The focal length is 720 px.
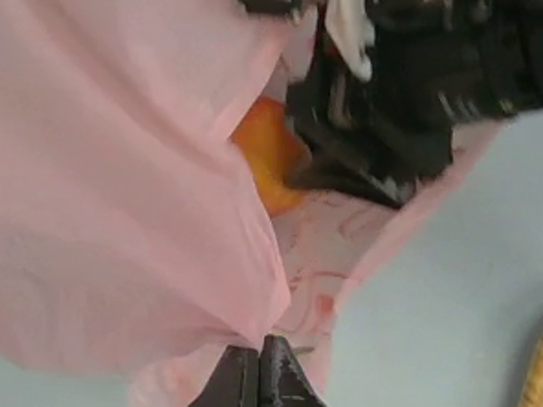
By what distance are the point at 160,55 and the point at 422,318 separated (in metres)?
0.25

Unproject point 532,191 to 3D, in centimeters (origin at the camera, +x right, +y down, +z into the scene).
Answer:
(17.4, -0.7, 48.0)

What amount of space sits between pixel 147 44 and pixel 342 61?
7.7 cm

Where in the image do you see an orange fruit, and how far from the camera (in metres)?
(265,156), 0.383 metres

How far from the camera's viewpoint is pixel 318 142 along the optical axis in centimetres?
31.0

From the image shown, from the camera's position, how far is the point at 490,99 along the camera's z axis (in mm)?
291

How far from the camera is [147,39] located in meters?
0.28

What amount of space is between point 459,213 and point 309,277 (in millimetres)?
119

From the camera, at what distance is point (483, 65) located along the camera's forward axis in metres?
0.28

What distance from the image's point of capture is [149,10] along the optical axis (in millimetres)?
282

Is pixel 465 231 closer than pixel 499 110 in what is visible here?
No

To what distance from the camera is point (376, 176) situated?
0.34 metres

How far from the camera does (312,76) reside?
296mm

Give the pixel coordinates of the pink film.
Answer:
(98, 153)

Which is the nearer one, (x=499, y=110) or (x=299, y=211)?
(x=499, y=110)

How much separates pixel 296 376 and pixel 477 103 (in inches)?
8.04

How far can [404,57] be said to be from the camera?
30.1cm

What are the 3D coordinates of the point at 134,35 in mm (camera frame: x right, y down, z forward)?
(-52, -64, 279)

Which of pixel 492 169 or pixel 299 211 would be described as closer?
pixel 299 211
